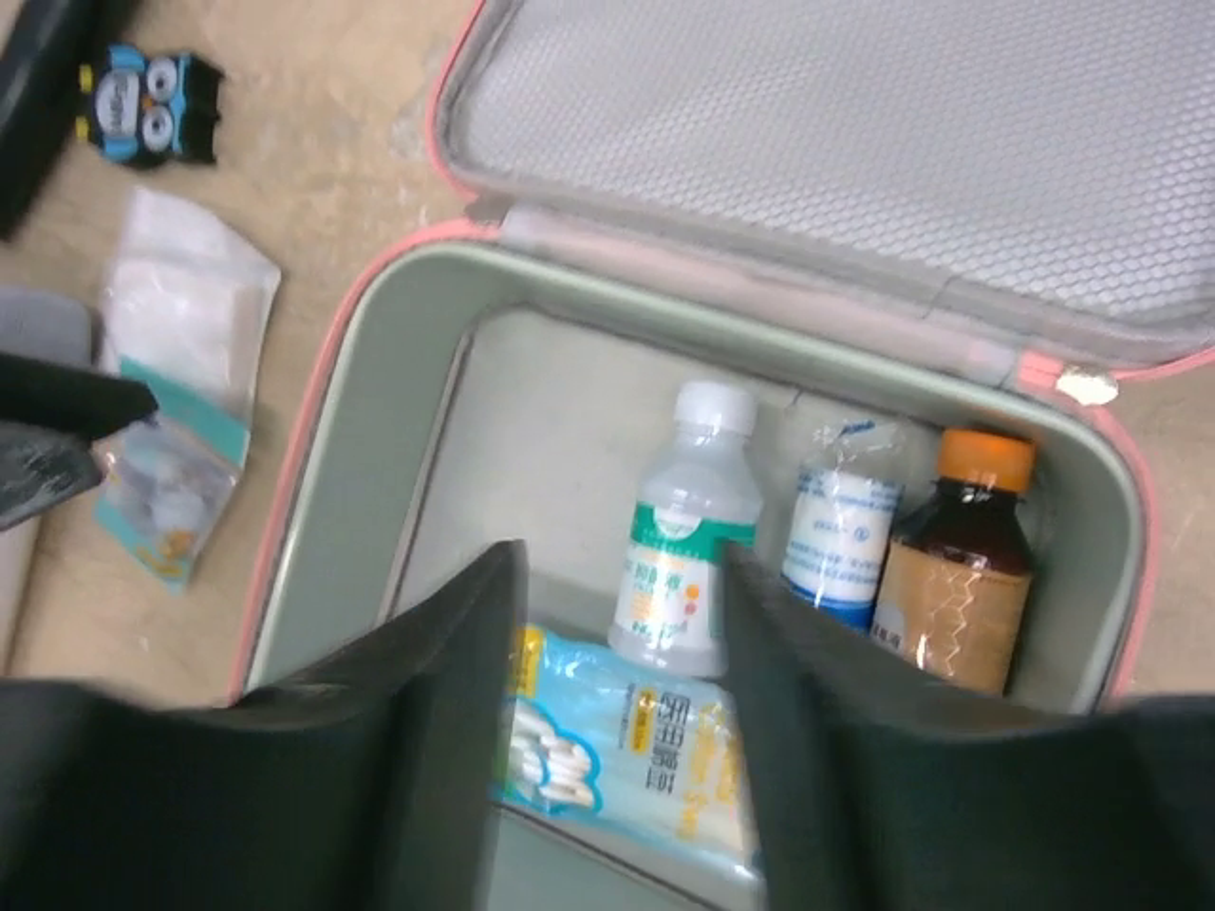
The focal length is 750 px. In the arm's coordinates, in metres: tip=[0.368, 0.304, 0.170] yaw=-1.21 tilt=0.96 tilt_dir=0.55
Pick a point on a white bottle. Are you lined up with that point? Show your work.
White bottle: at (697, 501)
Going straight down, the gripper lands at: (702, 537)
Error right in the picture ≈ -0.002 m
Error up in the picture ≈ 0.012 m
Picture right, in the arm's axes = (cos(yaw), sin(yaw)) = (cos(-1.21), sin(-1.21)) = (0.353, -0.936)
Picture up, in the arm's axes = (-sin(yaw), cos(yaw)) = (0.936, 0.353)
Move = error right × picture right + error up × picture up = -0.002 × (0.353, -0.936) + 0.012 × (0.936, 0.353) = (0.011, 0.006) m
Target = tip + move = (0.368, 0.304) + (0.011, 0.006) = (0.379, 0.310) m
Length of the move = √(0.011² + 0.006²) = 0.013 m
Lined up (within 0.02 m)? 0.013 < 0.02, so yes
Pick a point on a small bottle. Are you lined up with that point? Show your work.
Small bottle: at (959, 568)
Going straight down, the gripper lands at: (702, 537)
Error right in the picture ≈ 0.080 m
Error up in the picture ≈ -0.009 m
Picture right, in the arm's axes = (cos(yaw), sin(yaw)) = (cos(-1.21), sin(-1.21)) = (0.353, -0.936)
Picture up, in the arm's axes = (-sin(yaw), cos(yaw)) = (0.936, 0.353)
Move = error right × picture right + error up × picture up = 0.080 × (0.353, -0.936) + (-0.009) × (0.936, 0.353) = (0.020, -0.078) m
Target = tip + move = (0.368, 0.304) + (0.020, -0.078) = (0.388, 0.226) m
Length of the move = √(0.020² + (-0.078)²) = 0.081 m
Lined up (within 0.02 m)? 0.081 ≥ 0.02, so no
